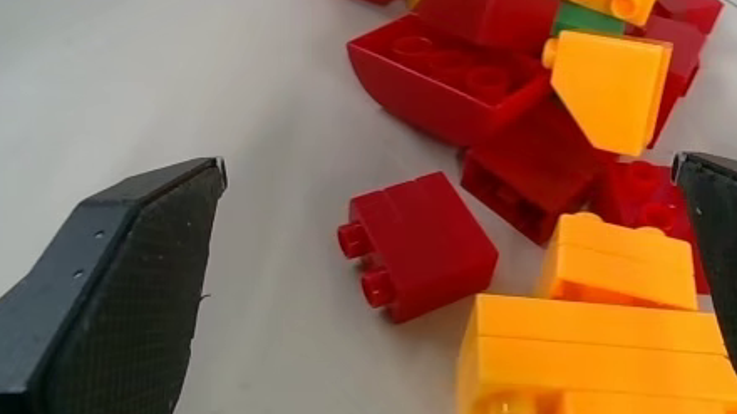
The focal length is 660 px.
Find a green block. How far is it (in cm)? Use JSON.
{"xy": [588, 17], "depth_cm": 18.1}
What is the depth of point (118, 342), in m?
0.066
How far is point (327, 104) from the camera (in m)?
0.218
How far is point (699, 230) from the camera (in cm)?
9.8
